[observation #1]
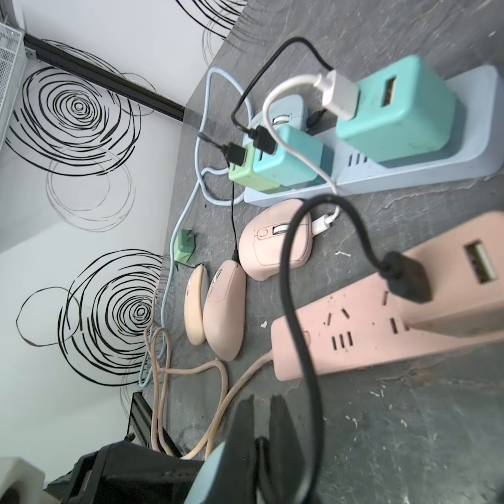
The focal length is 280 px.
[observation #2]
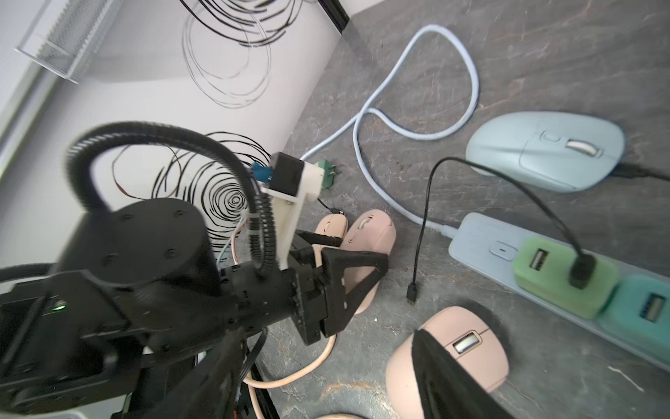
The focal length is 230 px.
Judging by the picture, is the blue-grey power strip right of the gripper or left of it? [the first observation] Right
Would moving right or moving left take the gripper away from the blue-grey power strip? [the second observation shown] Left
